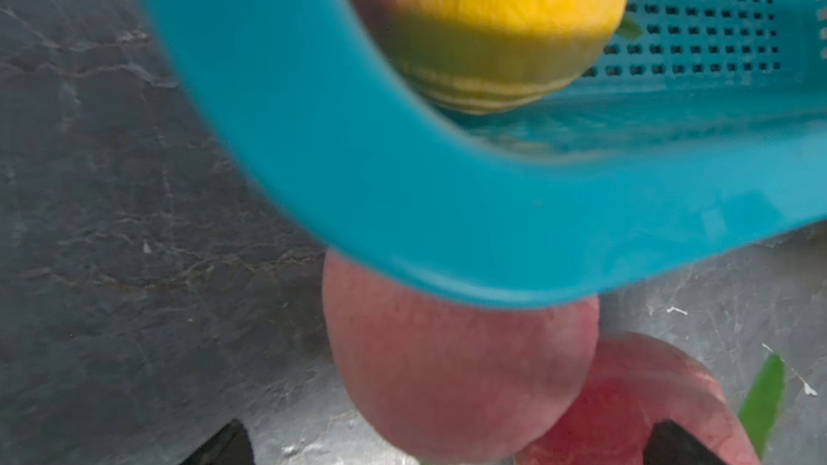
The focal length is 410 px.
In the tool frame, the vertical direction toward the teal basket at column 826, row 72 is up.
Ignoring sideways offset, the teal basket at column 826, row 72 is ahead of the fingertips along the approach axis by 18.3 cm.
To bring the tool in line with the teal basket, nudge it right.
